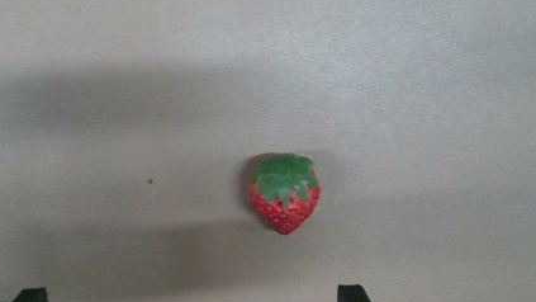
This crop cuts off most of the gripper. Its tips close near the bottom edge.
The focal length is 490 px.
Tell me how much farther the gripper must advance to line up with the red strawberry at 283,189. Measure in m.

Still 0.054 m.

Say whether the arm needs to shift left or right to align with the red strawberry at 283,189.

Right, judging by the image.

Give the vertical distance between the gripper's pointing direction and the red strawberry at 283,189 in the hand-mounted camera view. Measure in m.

I'd say 0.021 m up.

